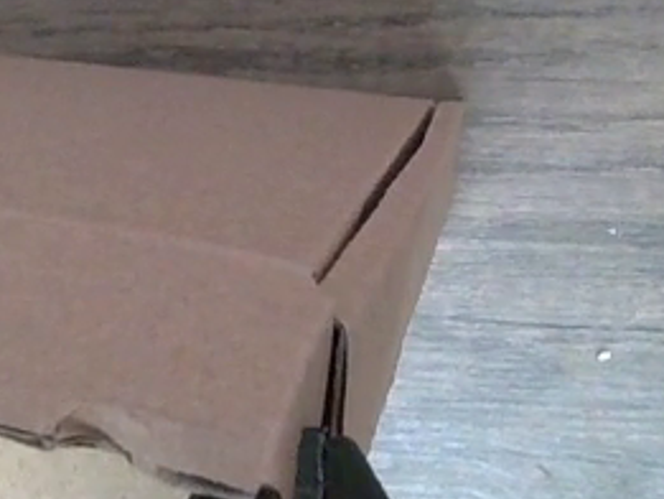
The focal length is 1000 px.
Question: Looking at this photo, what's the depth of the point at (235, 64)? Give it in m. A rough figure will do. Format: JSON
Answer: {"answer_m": 0.23}

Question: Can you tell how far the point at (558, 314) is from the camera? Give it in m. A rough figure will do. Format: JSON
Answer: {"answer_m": 0.23}

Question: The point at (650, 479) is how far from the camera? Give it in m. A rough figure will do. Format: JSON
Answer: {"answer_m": 0.23}

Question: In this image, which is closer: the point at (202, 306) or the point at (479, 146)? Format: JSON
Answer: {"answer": "point at (202, 306)"}

